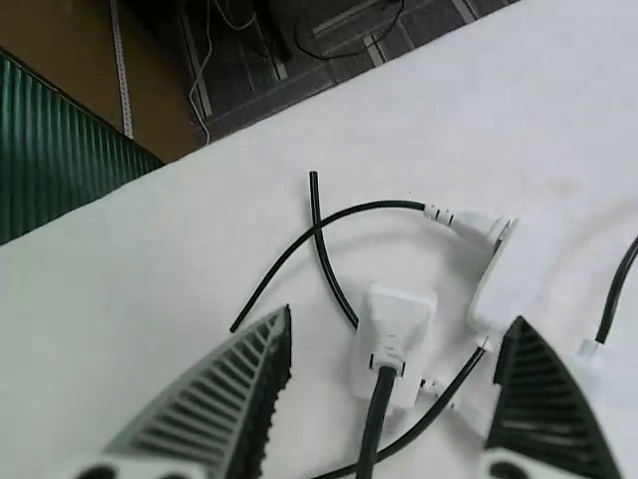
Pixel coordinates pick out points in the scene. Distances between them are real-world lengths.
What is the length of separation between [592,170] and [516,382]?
0.153 metres

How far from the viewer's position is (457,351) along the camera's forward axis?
20.0 centimetres

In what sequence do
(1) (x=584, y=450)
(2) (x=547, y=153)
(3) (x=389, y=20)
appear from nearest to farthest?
1. (1) (x=584, y=450)
2. (2) (x=547, y=153)
3. (3) (x=389, y=20)

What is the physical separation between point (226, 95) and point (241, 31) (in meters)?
0.179

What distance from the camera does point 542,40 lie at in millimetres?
234

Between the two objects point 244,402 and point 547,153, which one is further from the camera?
point 547,153

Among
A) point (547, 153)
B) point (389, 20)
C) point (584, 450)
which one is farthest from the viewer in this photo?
point (389, 20)

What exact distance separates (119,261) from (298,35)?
1037mm

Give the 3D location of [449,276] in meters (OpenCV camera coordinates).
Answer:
(0.064, 0.019, 0.209)

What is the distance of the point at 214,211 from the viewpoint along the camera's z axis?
0.789 ft

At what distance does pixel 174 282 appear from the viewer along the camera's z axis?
235mm

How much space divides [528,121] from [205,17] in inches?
47.25

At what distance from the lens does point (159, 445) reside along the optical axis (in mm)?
82

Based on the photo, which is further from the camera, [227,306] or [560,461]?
[227,306]

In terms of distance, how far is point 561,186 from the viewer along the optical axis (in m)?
0.209

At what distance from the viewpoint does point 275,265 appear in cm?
22.3

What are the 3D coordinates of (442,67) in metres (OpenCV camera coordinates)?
(0.070, -0.090, 0.242)

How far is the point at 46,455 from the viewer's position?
0.228 meters

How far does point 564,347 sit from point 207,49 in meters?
1.206

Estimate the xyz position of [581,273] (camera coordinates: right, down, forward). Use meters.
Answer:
(0.118, 0.017, 0.199)

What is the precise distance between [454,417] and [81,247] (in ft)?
0.691

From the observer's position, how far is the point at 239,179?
0.243 metres
